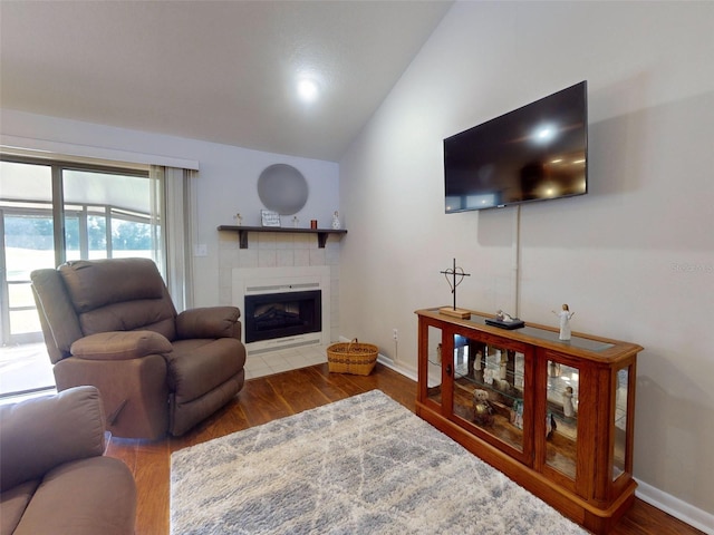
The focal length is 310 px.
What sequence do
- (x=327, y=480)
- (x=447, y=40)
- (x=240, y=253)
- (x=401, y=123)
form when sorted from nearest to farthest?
(x=327, y=480)
(x=447, y=40)
(x=401, y=123)
(x=240, y=253)

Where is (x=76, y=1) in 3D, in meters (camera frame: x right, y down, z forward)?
(-1.55, -1.47, 1.74)

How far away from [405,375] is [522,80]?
7.54 feet

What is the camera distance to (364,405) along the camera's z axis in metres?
2.21

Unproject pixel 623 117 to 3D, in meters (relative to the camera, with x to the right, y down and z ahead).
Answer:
(1.22, -0.69, 1.44)

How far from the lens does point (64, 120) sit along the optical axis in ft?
7.97

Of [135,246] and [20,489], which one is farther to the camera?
[135,246]

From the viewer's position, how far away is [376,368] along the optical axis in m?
2.94

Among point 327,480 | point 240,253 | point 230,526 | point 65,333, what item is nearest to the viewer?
point 230,526

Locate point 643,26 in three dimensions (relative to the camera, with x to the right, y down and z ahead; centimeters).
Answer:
(124, -105, 137)

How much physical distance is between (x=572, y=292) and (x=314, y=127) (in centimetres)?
262

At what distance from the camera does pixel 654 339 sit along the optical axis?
4.49 ft

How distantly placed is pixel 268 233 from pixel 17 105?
2.02 metres

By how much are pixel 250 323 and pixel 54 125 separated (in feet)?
7.36

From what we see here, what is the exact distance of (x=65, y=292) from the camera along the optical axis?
1918 mm

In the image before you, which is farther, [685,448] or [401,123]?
[401,123]

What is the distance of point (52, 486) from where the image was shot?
797 millimetres

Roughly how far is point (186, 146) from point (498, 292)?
2961mm

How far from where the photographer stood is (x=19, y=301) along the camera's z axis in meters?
2.52

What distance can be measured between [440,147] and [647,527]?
91.1 inches

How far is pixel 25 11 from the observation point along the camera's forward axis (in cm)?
173

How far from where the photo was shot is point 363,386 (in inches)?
101

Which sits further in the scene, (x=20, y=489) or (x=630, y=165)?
(x=630, y=165)
